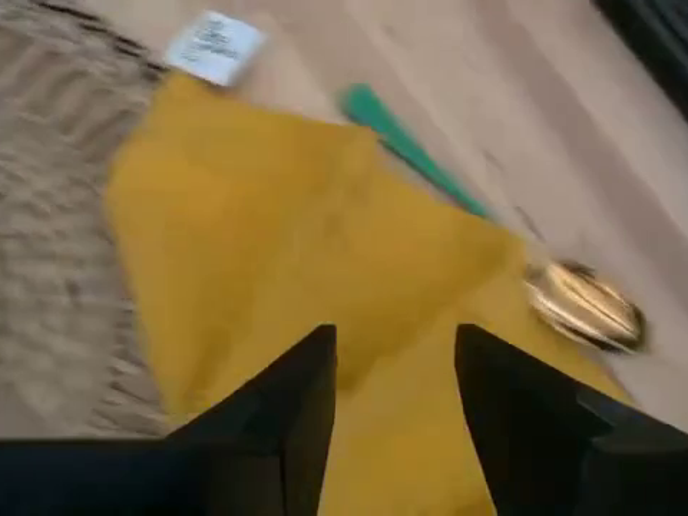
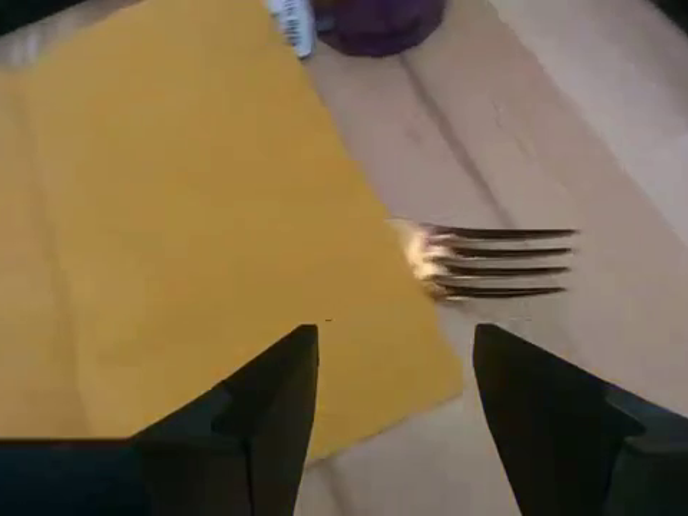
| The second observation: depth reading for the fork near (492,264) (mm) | 155 |
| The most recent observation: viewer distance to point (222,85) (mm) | 209 |
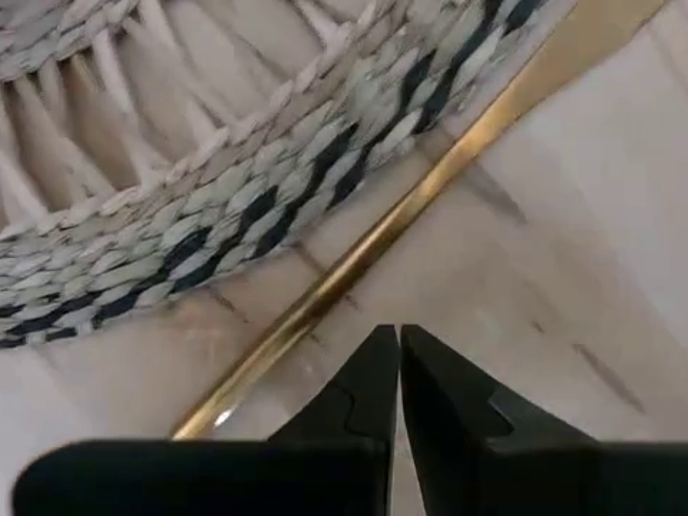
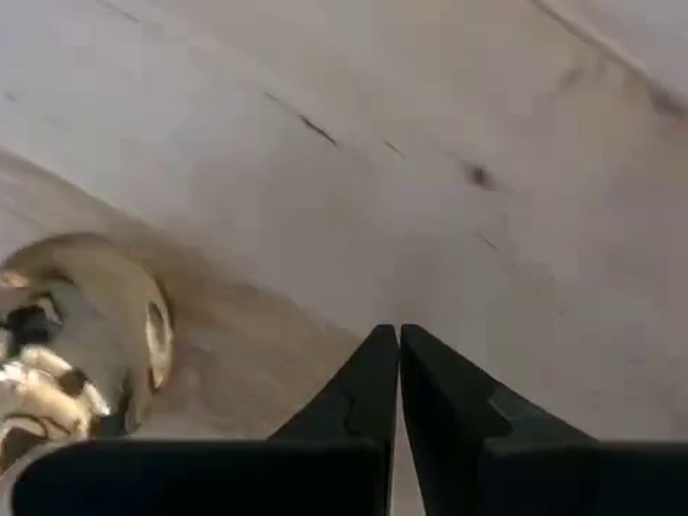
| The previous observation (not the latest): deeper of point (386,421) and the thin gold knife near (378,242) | thin gold knife near (378,242) |
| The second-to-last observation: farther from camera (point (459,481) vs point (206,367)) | point (206,367) |
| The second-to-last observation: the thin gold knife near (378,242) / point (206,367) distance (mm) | 54 |
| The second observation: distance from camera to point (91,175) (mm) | 201 |
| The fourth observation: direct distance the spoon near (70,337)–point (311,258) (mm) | 52 |
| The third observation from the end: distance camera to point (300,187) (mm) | 180 |
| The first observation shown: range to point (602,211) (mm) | 268 |
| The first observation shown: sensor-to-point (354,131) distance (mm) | 231 |
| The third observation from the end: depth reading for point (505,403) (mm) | 87 |
